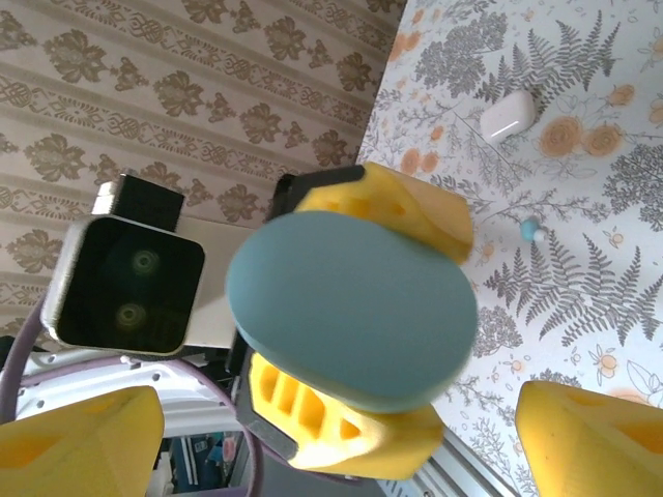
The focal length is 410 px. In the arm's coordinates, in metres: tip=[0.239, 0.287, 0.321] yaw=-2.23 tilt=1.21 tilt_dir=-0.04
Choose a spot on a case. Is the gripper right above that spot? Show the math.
Case: at (352, 312)
Spot straight below the gripper: (345, 402)
Error right in the picture ≈ 0.018 m
Error up in the picture ≈ 0.016 m
Picture right, in the arm's axes = (cos(yaw), sin(yaw)) = (cos(-2.23), sin(-2.23)) = (-0.612, -0.790)
Picture up, in the arm's axes = (-sin(yaw), cos(yaw)) = (0.790, -0.612)
Move = error right * picture right + error up * picture up = 0.018 * (-0.612, -0.790) + 0.016 * (0.790, -0.612) = (0.002, -0.024) m
Target = tip + move = (0.239, 0.287) + (0.002, -0.024) = (0.241, 0.263) m
Length of the move = sqrt(0.002^2 + (-0.024)^2) = 0.024 m
Lined up (within 0.02 m)? 0.024 >= 0.02, so no
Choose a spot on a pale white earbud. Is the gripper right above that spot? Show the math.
Pale white earbud: at (508, 115)
Spot straight below the gripper: (345, 402)
Error right in the picture ≈ -0.091 m, ignoring height (the point only appears right of the landing spot because of the viewpoint)
Error up in the picture ≈ 0.292 m
Picture right, in the arm's axes = (cos(yaw), sin(yaw)) = (cos(-2.23), sin(-2.23)) = (-0.612, -0.790)
Picture up, in the arm's axes = (-sin(yaw), cos(yaw)) = (0.790, -0.612)
Move = error right * picture right + error up * picture up = -0.091 * (-0.612, -0.790) + 0.292 * (0.790, -0.612) = (0.286, -0.107) m
Target = tip + move = (0.239, 0.287) + (0.286, -0.107) = (0.525, 0.180) m
Length of the move = sqrt(0.286^2 + (-0.107)^2) = 0.305 m
Lined up (within 0.02 m)? 0.305 >= 0.02, so no
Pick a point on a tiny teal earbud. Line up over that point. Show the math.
Tiny teal earbud: at (530, 229)
Spot straight below the gripper: (345, 402)
Error right in the picture ≈ -0.105 m, ignoring height (the point only appears right of the landing spot because of the viewpoint)
Error up in the picture ≈ 0.169 m
Picture right, in the arm's axes = (cos(yaw), sin(yaw)) = (cos(-2.23), sin(-2.23)) = (-0.612, -0.790)
Picture up, in the arm's axes = (-sin(yaw), cos(yaw)) = (0.790, -0.612)
Move = error right * picture right + error up * picture up = -0.105 * (-0.612, -0.790) + 0.169 * (0.790, -0.612) = (0.198, -0.020) m
Target = tip + move = (0.239, 0.287) + (0.198, -0.020) = (0.437, 0.267) m
Length of the move = sqrt(0.198^2 + (-0.020)^2) = 0.199 m
Lined up before the move (within 0.02 m)? 0.199 >= 0.02, so no
